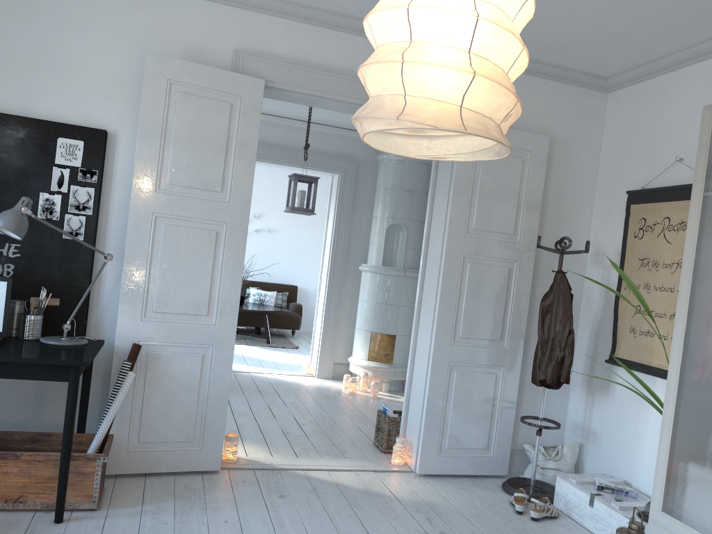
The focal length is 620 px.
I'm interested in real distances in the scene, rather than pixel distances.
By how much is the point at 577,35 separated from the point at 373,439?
10.3 feet

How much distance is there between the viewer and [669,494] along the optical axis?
4.72 meters

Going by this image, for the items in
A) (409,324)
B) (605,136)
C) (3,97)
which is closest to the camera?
(3,97)

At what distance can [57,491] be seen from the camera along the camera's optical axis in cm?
282

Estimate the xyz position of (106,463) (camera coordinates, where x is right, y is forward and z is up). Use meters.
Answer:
(-1.31, 3.23, -0.97)

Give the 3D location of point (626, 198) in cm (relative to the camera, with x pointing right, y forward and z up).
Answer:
(179, 408, 53)

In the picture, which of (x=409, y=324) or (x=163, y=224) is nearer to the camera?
(x=163, y=224)

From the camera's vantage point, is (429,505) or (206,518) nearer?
(206,518)

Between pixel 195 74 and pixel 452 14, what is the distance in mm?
2680

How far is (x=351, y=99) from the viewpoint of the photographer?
3814 mm

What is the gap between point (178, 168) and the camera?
3.44 meters

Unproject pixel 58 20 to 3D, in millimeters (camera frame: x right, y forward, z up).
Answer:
(-1622, 3357, 1404)

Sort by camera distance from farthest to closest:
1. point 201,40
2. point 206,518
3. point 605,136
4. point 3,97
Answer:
1. point 605,136
2. point 201,40
3. point 3,97
4. point 206,518

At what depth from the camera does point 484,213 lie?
406 cm

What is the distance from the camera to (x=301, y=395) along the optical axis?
5.98 m

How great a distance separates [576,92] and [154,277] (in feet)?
10.1

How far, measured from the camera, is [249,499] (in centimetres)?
335

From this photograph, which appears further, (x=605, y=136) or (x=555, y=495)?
(x=605, y=136)

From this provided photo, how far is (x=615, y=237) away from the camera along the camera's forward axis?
414 cm

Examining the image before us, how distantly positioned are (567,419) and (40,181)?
373 centimetres

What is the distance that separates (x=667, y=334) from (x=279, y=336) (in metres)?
7.17

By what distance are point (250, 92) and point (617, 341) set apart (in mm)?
2775

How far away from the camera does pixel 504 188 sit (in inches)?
161
